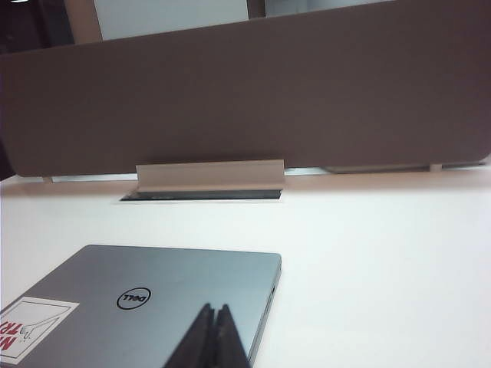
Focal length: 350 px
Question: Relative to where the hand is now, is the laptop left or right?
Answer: left

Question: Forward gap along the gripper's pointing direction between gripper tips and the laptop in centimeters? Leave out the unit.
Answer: 20.9

